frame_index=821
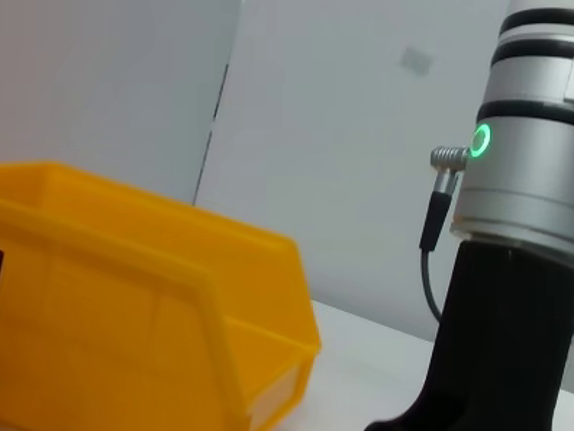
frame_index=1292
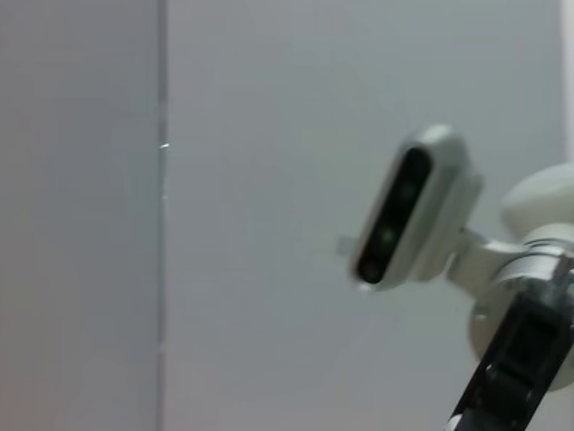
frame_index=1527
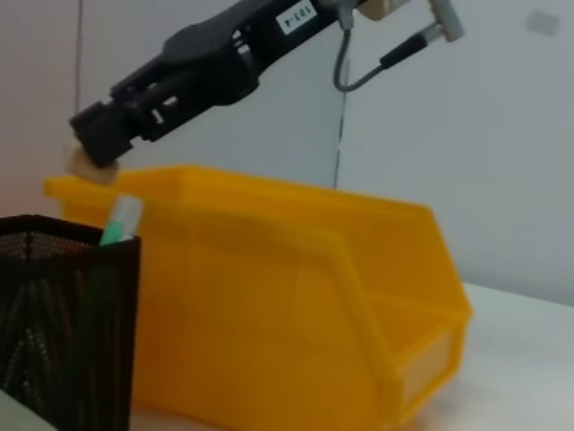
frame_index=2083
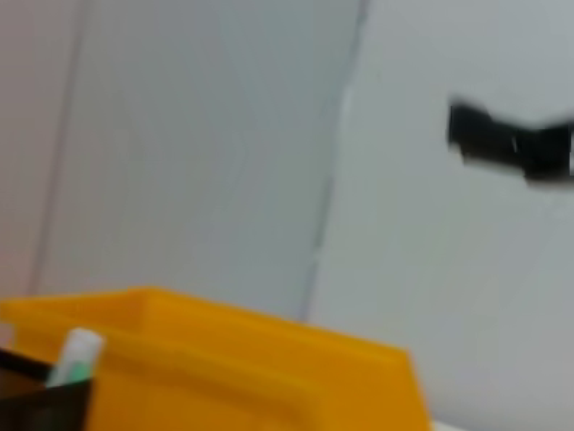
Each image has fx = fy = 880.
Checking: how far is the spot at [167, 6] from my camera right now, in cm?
64.7 centimeters
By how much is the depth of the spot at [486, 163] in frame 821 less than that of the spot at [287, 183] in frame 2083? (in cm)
55.9 centimeters
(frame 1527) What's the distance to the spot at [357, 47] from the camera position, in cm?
94.4 centimeters
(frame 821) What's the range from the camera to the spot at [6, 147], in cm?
65.9 centimeters
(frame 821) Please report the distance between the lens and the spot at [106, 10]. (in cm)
72.1 centimeters
